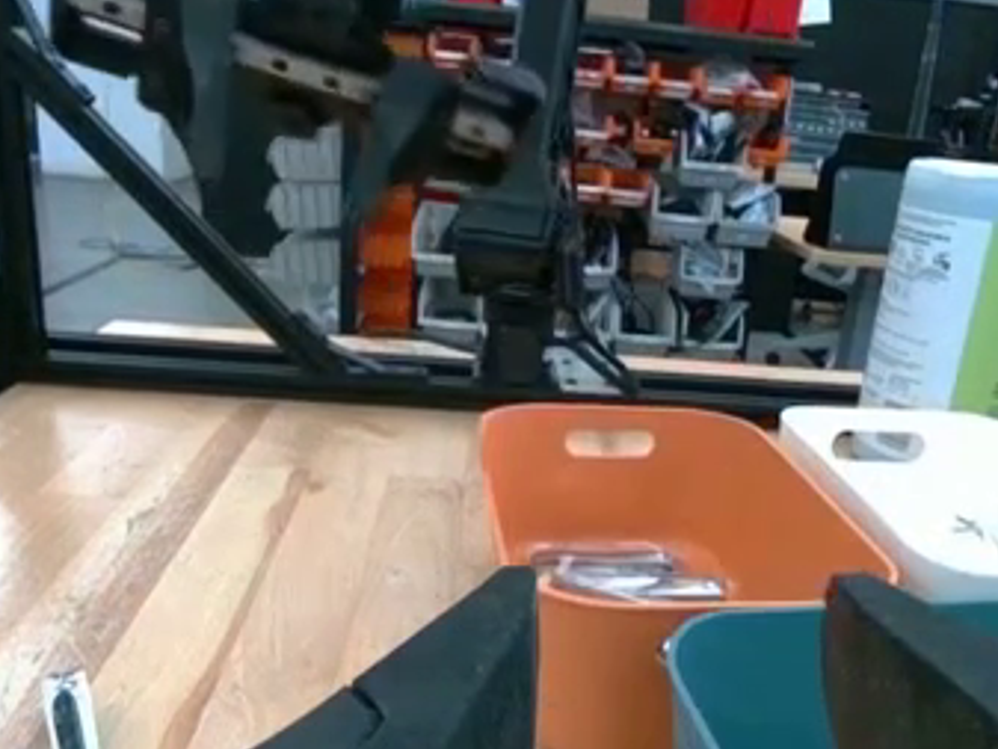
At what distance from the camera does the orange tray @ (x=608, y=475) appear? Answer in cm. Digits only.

54

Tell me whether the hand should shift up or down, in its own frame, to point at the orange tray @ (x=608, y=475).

down

